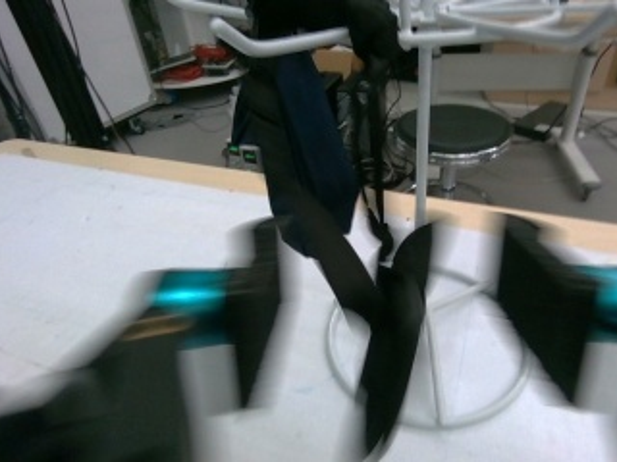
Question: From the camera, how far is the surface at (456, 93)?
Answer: 1778 mm.

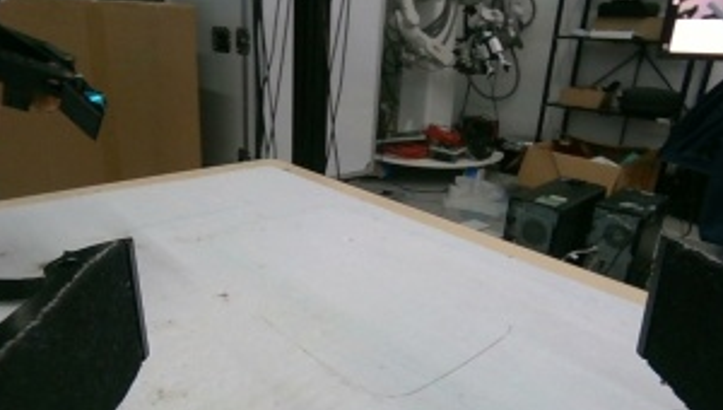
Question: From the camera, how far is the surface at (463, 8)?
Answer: 3155 mm.

